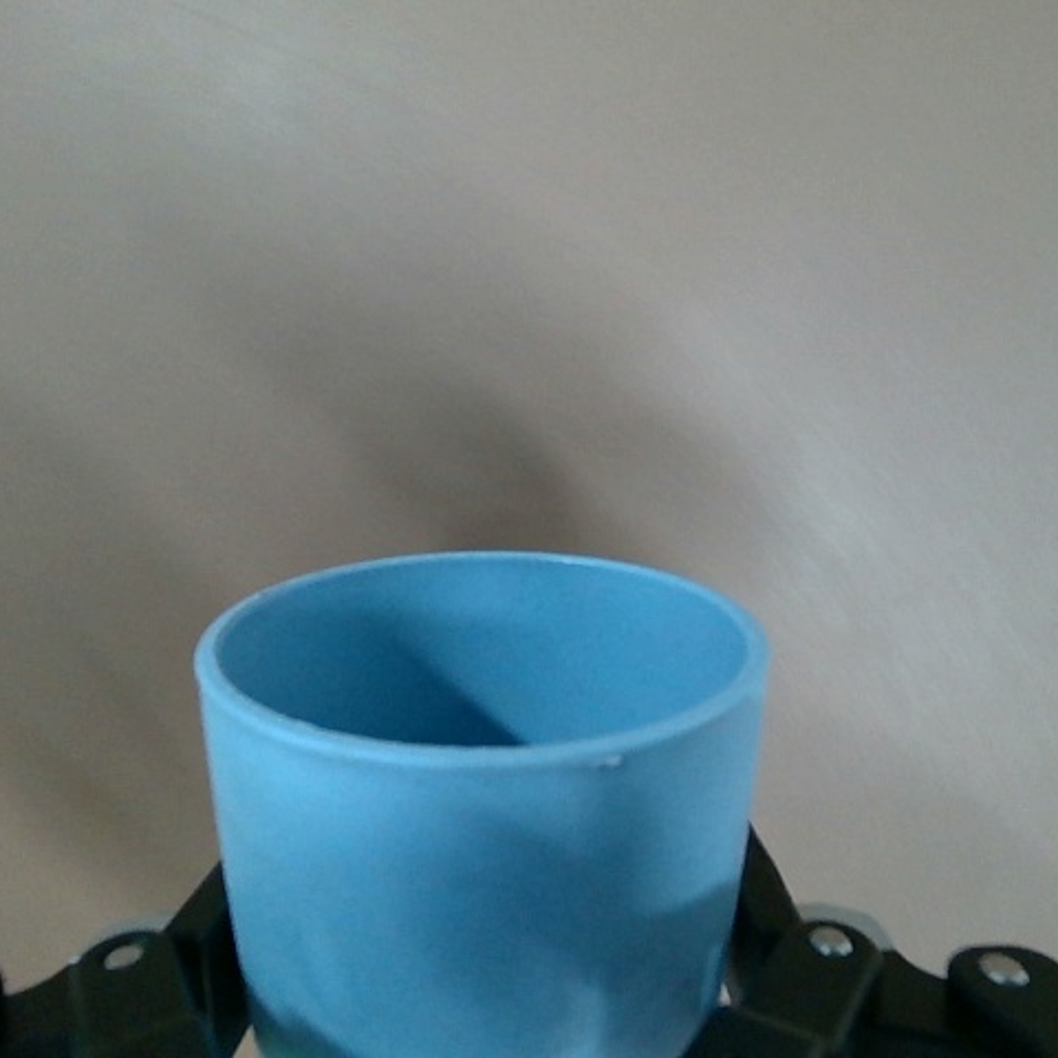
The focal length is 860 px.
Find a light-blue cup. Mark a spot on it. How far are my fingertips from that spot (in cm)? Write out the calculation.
Where the fingertips would meet: at (502, 843), depth ≈ 16.4 cm
Light-blue cup: at (481, 759), depth ≈ 8.8 cm
Ahead = object depth - fingertip depth = 8.8 - 16.4 = -7.6 cm
Right of the fingertips ≈ 0.3 cm
Down from the fingertips ≈ -3.6 cm
Straight-line distance = √(ahead² + right² + down²) = √((-7.6)² + 0.3² + (-3.6)²) = 8.4 cm
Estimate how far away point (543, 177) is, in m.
0.273
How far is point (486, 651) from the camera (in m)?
0.156
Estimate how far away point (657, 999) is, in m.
0.106
